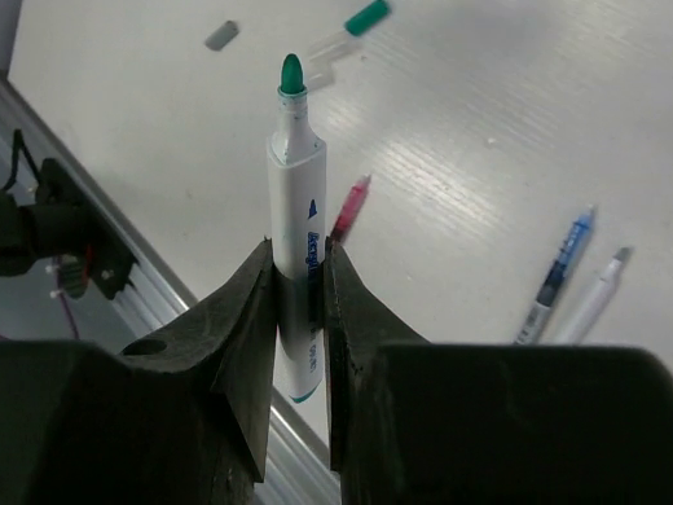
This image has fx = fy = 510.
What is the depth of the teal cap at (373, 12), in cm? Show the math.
Actual size ≈ 3.2 cm
Endpoints: (349, 32), (387, 2)
Size in the image = √((387 - 349)² + (32 - 2)²) = 48 px
Distance = focal length × actual size / size in the image = 510 × 3.2 / 48 = 34.0 cm
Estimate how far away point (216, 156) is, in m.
0.461
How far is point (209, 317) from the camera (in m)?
0.090
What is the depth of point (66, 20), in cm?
59.1
